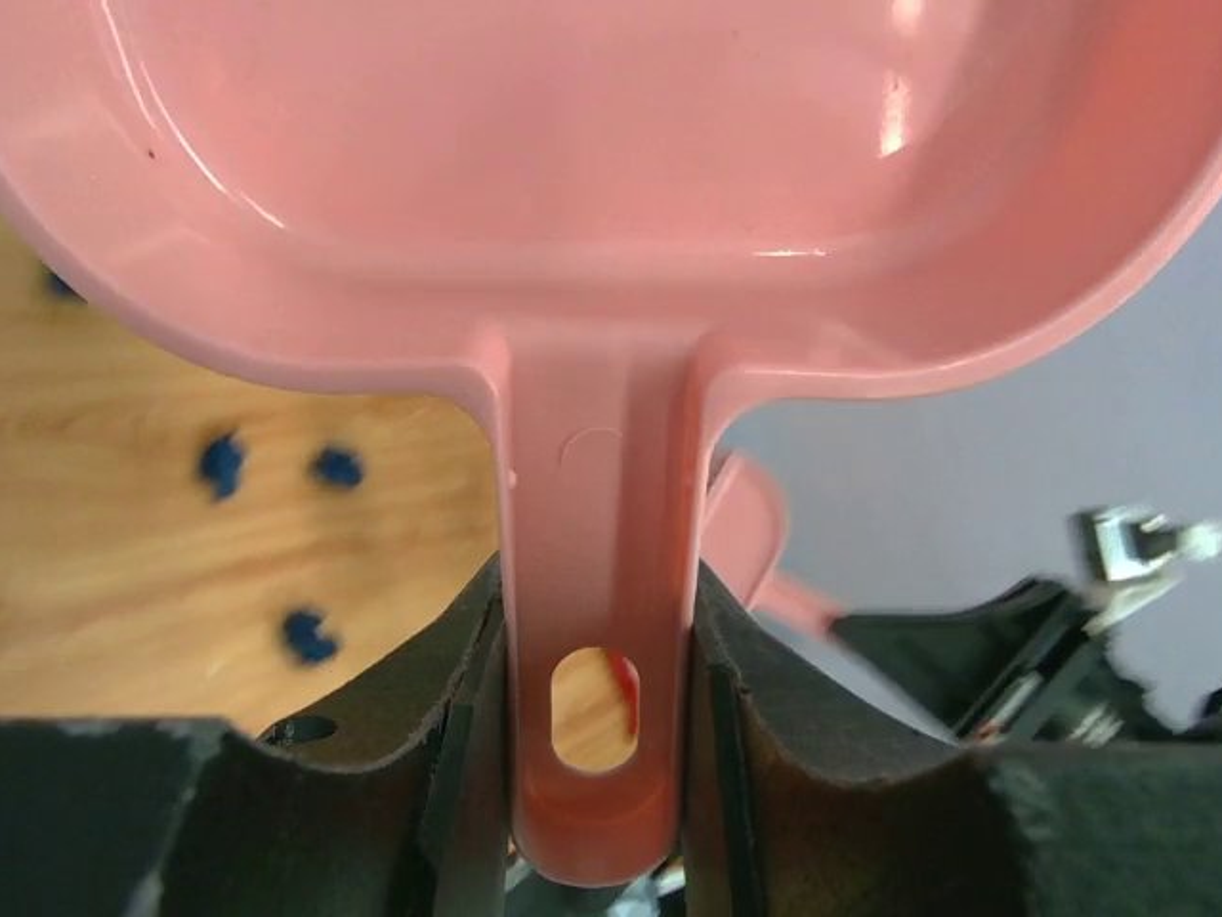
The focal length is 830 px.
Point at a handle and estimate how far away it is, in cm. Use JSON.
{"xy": [600, 449], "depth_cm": 10.2}
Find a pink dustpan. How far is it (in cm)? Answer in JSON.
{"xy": [617, 218], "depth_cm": 11.4}
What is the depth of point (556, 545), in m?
0.105
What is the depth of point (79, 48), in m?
0.102
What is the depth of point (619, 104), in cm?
10.7
